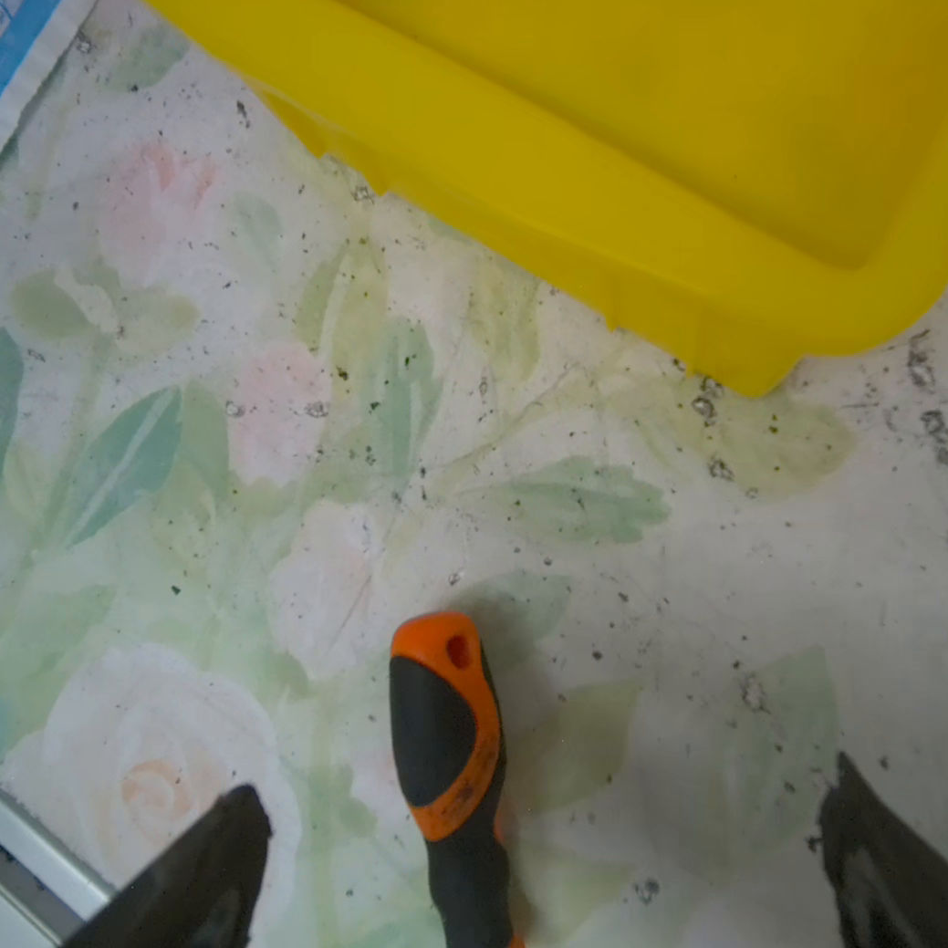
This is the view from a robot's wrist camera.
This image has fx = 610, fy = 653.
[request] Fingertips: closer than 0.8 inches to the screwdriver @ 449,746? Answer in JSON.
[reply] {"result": false}
